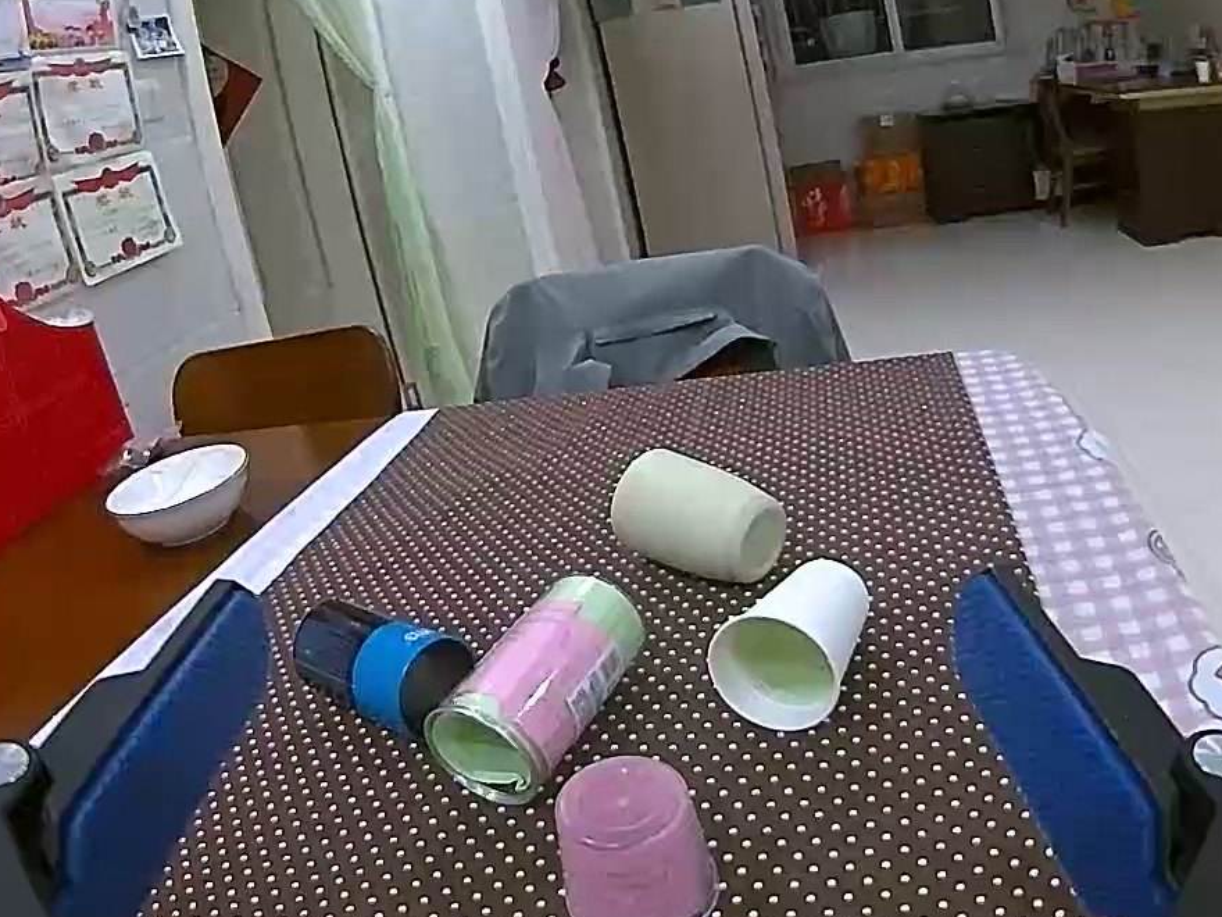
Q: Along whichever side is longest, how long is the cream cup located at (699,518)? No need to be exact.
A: 12 cm
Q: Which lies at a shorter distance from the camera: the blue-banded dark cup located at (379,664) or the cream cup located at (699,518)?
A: the blue-banded dark cup
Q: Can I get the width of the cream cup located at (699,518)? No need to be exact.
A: 7 cm
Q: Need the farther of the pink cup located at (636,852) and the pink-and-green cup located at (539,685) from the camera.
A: the pink-and-green cup
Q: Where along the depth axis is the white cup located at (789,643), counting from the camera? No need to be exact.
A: 41 cm
